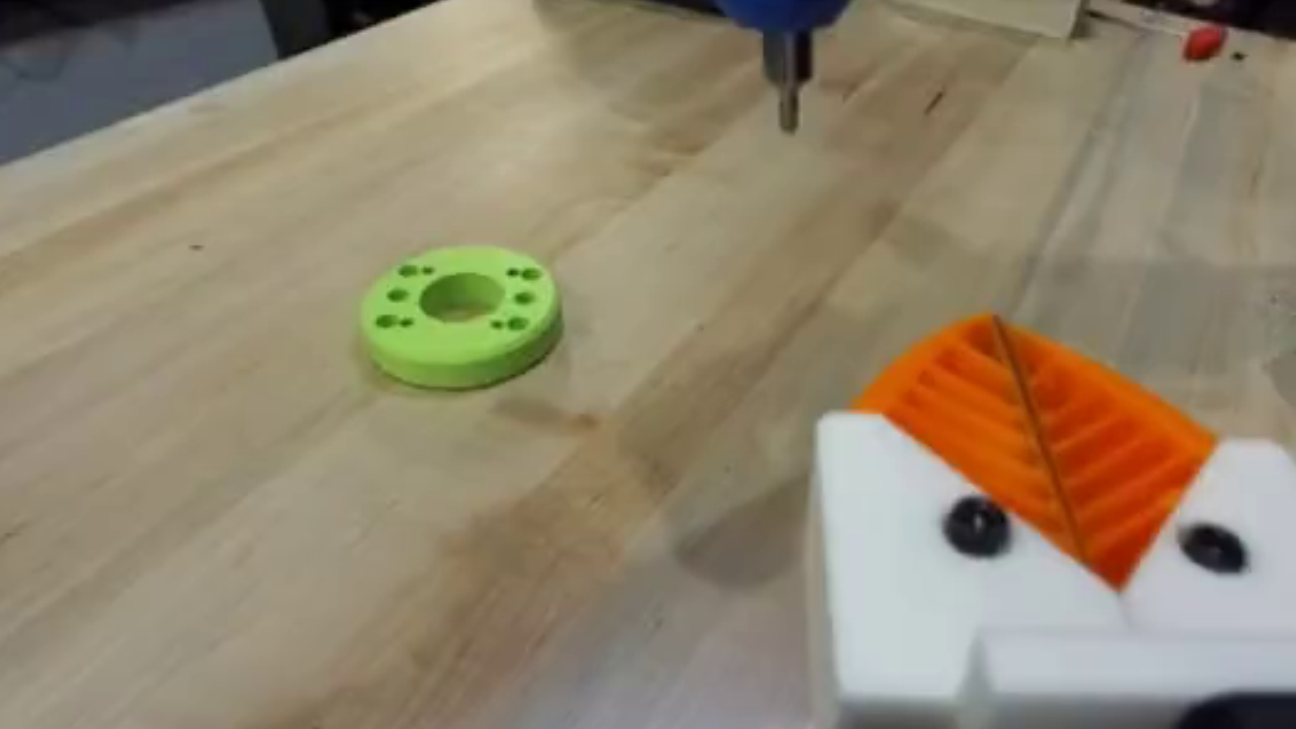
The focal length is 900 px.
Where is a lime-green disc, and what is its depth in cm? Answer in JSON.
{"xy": [462, 313], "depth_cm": 44.1}
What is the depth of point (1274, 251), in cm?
54.9
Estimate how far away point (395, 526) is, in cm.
34.4
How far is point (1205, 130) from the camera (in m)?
0.683
